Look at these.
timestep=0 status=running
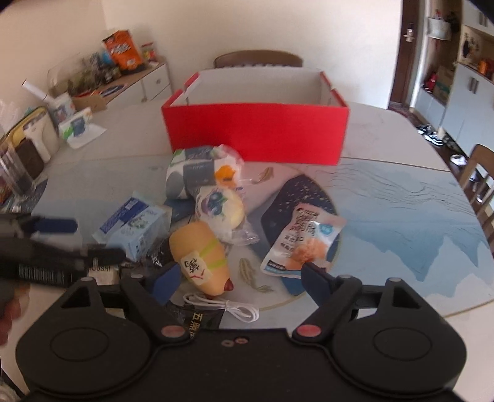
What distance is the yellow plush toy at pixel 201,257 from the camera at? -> Relative to the camera, the yellow plush toy at pixel 201,257 sits at a depth of 0.206 meters.
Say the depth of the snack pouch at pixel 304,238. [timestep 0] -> From the lens, the snack pouch at pixel 304,238 is about 0.256 meters away.
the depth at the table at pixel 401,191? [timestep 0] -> The table at pixel 401,191 is at a depth of 0.315 meters.
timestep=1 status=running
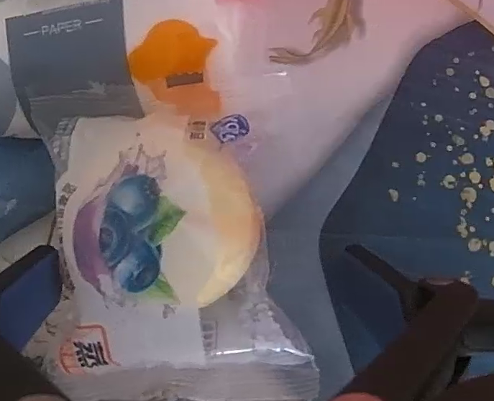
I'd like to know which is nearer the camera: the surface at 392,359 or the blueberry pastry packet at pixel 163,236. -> The nearer to the camera, of the surface at 392,359 and the blueberry pastry packet at pixel 163,236, is the surface at 392,359.
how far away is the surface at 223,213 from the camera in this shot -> From the lens, the surface at 223,213 is about 0.145 meters away.
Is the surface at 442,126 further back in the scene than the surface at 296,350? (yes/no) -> Yes.
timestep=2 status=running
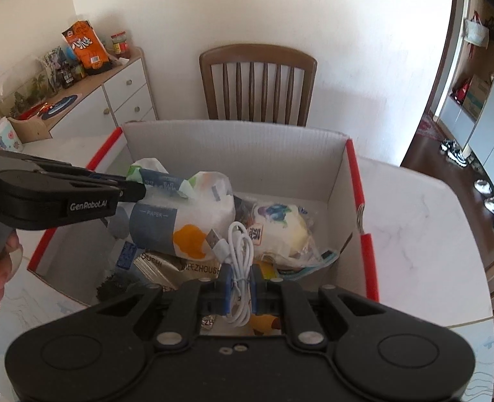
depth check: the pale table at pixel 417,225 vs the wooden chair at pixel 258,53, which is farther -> Looking at the pale table at pixel 417,225 and the wooden chair at pixel 258,53, the one further back is the wooden chair.
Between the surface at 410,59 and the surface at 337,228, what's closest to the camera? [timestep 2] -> The nearer to the camera, of the surface at 410,59 and the surface at 337,228, is the surface at 337,228.
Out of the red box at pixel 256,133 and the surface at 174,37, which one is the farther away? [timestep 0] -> When the red box at pixel 256,133 and the surface at 174,37 are compared by camera distance, the farther is the surface at 174,37.
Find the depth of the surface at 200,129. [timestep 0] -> The image puts the surface at 200,129 at a depth of 0.337 meters.
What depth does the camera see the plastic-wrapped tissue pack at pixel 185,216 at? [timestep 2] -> From where the picture was taken, the plastic-wrapped tissue pack at pixel 185,216 is about 0.194 meters away.
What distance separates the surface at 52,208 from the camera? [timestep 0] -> The camera's distance to the surface at 52,208 comes out to 0.349 meters.
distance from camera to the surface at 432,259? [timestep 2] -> The depth at the surface at 432,259 is 0.258 meters.
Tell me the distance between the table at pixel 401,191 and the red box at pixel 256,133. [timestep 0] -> The estimated distance from the red box at pixel 256,133 to the table at pixel 401,191 is 0.259 meters.
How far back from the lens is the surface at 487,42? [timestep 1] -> The distance from the camera to the surface at 487,42 is 0.198 meters.
